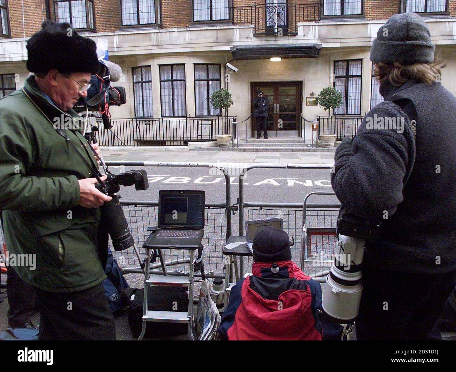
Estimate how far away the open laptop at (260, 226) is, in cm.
323.8
